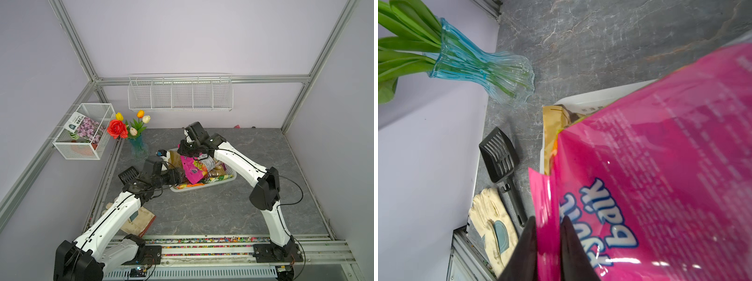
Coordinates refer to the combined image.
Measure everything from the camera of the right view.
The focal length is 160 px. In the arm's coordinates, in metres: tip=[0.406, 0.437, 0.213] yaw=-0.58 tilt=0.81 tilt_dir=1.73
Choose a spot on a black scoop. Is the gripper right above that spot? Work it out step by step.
Black scoop: pixel (500, 155)
Going straight down, the gripper lands at: (547, 226)
Error right in the image ≈ -0.276 m
Error up in the image ≈ 0.039 m
Image right, in the arm's axes = (cos(yaw), sin(yaw)) = (cos(-0.58), sin(-0.58)) = (0.836, -0.548)
Image up, in the arm's axes = (-sin(yaw), cos(yaw)) = (0.548, 0.836)
Move = error right × image right + error up × image up = -0.276 × (0.836, -0.548) + 0.039 × (0.548, 0.836) = (-0.209, 0.184) m
Target = tip + move = (0.406, 0.437) + (-0.209, 0.184) = (0.197, 0.621) m
Length of the move = √((-0.209)² + 0.184²) = 0.278 m
Lined up (within 0.02 m)? 0.278 ≥ 0.02, so no
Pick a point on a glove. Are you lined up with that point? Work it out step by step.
Glove: pixel (491, 219)
Going straight down, the gripper lands at: (547, 226)
Error right in the image ≈ -0.315 m
Error up in the image ≈ -0.118 m, after correcting for the viewing angle (in raw pixels, the point is above the landing spot)
Image right, in the arm's axes = (cos(yaw), sin(yaw)) = (cos(-0.58), sin(-0.58)) = (0.836, -0.548)
Image up, in the arm's axes = (-sin(yaw), cos(yaw)) = (0.548, 0.836)
Move = error right × image right + error up × image up = -0.315 × (0.836, -0.548) + (-0.118) × (0.548, 0.836) = (-0.328, 0.074) m
Target = tip + move = (0.406, 0.437) + (-0.328, 0.074) = (0.078, 0.511) m
Length of the move = √((-0.328)² + 0.074²) = 0.336 m
Lined up (within 0.02 m)? 0.336 ≥ 0.02, so no
